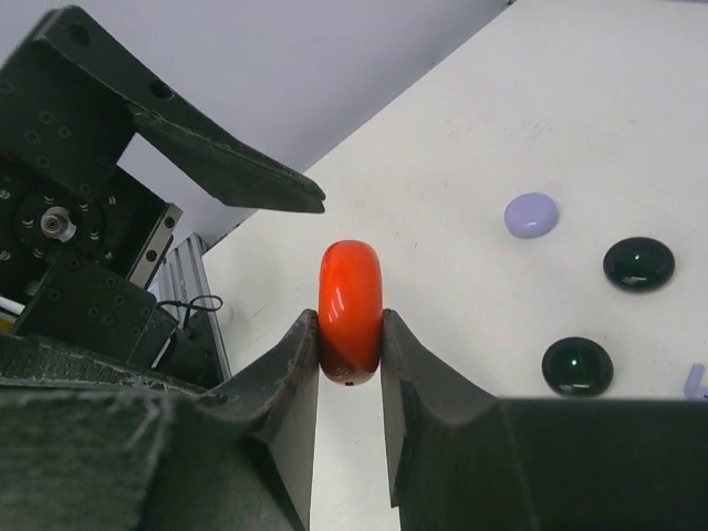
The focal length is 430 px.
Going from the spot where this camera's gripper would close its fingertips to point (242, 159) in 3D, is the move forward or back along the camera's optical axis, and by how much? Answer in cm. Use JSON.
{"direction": "forward", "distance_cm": 3.2}

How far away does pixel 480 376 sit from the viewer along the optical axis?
0.370 m

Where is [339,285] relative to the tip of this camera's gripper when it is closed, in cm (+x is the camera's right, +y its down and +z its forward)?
(-0.4, -1.2, -2.0)

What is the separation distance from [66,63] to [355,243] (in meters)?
0.134

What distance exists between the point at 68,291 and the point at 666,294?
396 mm

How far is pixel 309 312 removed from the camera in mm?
141

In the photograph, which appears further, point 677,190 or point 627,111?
point 627,111

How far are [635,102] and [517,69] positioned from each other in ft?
0.593

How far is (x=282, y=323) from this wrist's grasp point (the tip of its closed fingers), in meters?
0.395

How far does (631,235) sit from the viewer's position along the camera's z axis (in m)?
0.375

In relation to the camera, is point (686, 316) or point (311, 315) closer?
point (311, 315)

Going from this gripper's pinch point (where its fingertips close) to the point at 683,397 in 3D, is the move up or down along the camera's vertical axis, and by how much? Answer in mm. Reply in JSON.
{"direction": "down", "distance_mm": 71}

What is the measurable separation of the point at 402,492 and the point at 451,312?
1.132 ft

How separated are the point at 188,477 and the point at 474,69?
704mm

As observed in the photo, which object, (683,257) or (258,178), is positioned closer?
(258,178)

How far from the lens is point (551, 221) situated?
411 millimetres

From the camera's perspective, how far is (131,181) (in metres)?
0.213

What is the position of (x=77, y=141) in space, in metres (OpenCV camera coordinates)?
(-0.115, -0.053, 0.177)

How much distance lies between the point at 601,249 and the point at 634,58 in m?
0.271

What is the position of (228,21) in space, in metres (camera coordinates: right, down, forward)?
(-0.185, -0.360, 0.621)

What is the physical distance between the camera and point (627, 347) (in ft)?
1.069

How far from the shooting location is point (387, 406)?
116 millimetres

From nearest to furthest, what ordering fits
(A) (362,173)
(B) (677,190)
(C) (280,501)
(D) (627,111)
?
1. (C) (280,501)
2. (B) (677,190)
3. (D) (627,111)
4. (A) (362,173)

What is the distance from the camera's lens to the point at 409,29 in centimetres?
73.6

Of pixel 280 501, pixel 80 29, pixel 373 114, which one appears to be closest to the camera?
pixel 280 501

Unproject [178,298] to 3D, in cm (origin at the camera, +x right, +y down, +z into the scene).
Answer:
(-28.0, 4.7, 67.8)

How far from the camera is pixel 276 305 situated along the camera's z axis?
21.89 inches
